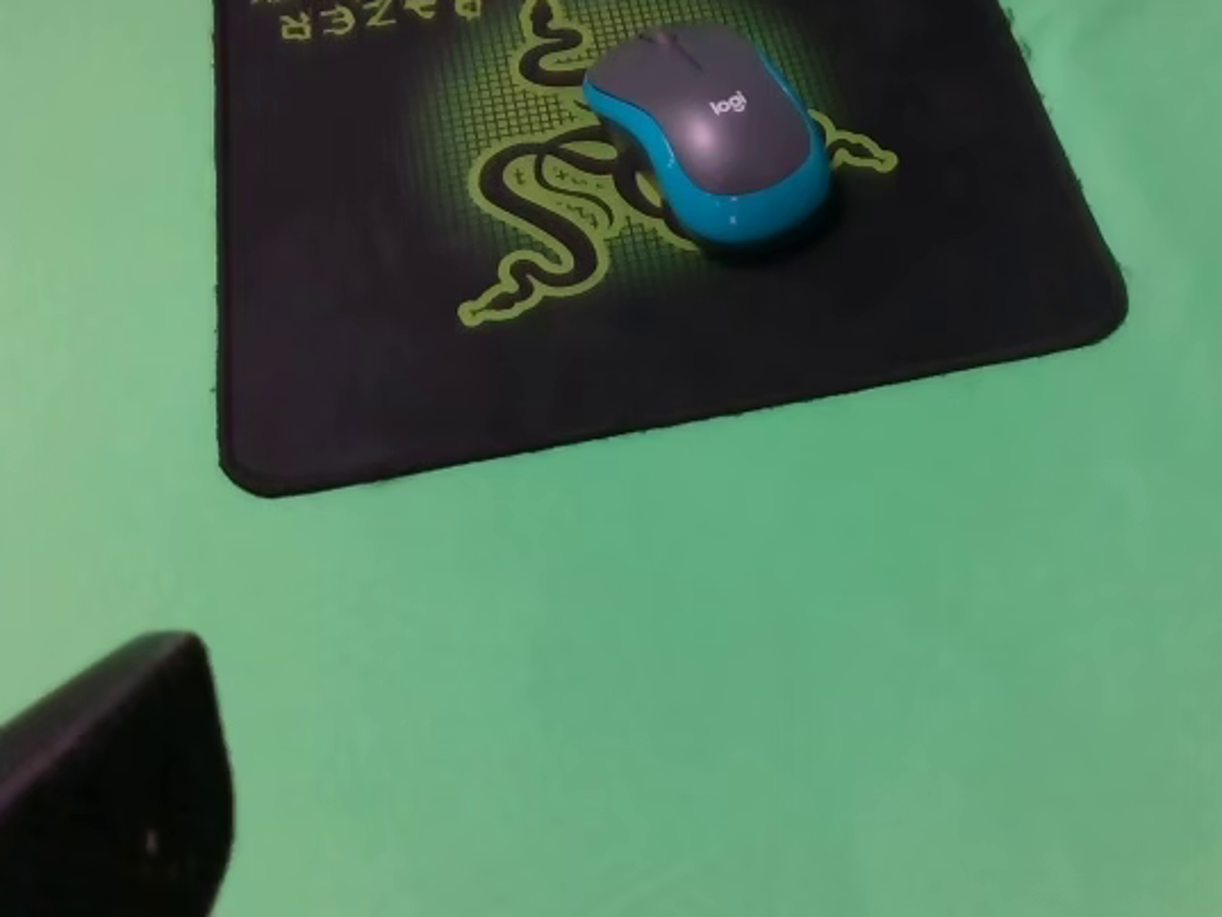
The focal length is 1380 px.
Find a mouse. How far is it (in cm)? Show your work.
Location: (731, 142)
Edge pixels: (655, 178), (783, 79)
Span in pixels = sqrt((783 - 655)**2 + (178 - 79)**2) = 162 px
Real span ~ 5.1 cm
Depth = focal length * real span / span in pixels = 1380 * 5.1 / 162 = 43.4 cm
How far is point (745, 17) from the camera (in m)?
0.493
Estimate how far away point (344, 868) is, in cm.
33.7
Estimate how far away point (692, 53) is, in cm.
43.6
